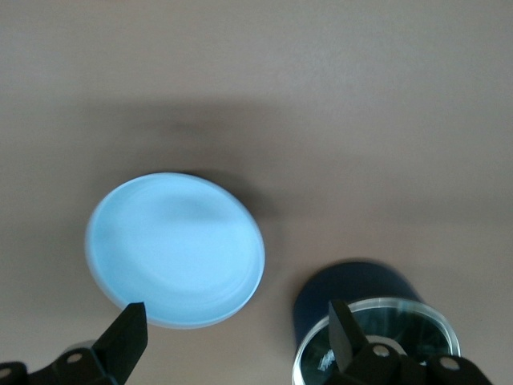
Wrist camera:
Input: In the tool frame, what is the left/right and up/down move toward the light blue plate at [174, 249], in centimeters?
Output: Left: 9.0 cm, then down: 3.3 cm
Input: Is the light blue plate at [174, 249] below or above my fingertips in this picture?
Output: Above
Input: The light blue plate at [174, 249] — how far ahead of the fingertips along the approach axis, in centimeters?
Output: 21.2 cm
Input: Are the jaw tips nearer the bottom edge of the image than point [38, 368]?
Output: No
